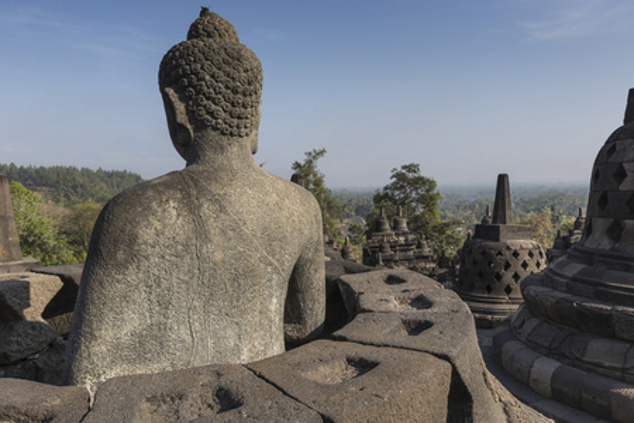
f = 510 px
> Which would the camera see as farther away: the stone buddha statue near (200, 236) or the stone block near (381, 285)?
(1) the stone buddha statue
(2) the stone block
(2)
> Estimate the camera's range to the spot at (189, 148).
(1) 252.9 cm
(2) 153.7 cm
(2)
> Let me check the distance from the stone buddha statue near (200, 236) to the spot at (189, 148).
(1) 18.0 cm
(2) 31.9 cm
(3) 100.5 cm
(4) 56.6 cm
(2)
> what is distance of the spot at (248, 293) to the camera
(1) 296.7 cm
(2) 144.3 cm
(2)
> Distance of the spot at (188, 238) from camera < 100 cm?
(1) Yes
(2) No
(2)
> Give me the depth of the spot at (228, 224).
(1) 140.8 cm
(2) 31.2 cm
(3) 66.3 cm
(1)
